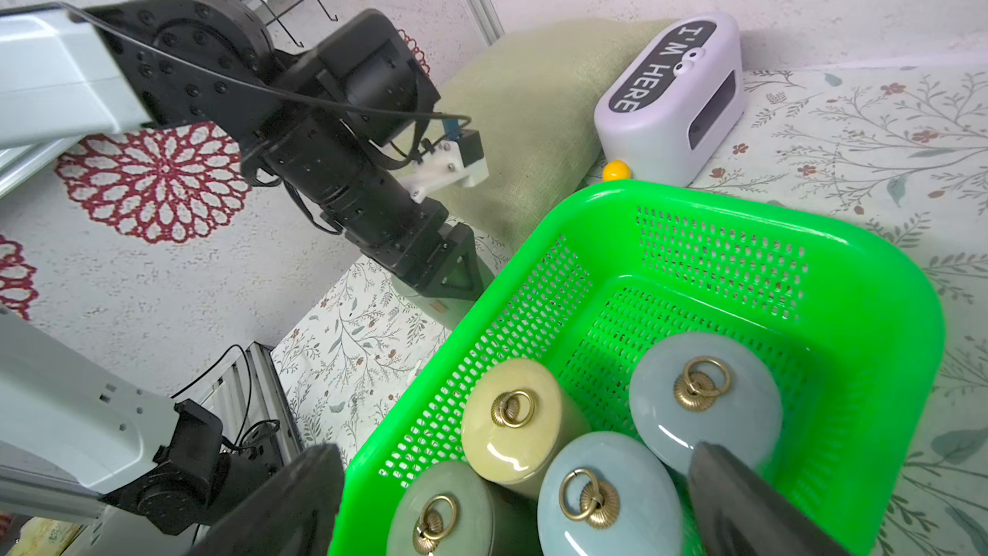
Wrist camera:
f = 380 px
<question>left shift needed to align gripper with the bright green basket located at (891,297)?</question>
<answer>No.</answer>
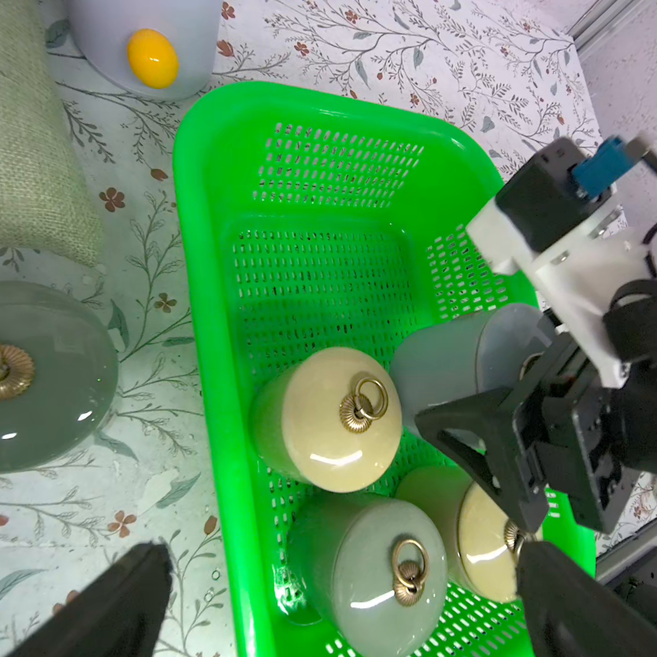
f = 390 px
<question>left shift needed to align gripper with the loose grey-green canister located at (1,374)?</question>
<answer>Yes.</answer>
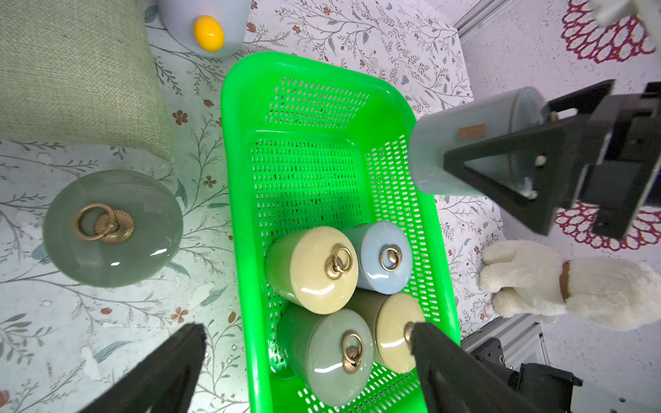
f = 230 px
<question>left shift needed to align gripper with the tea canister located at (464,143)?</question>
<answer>No.</answer>
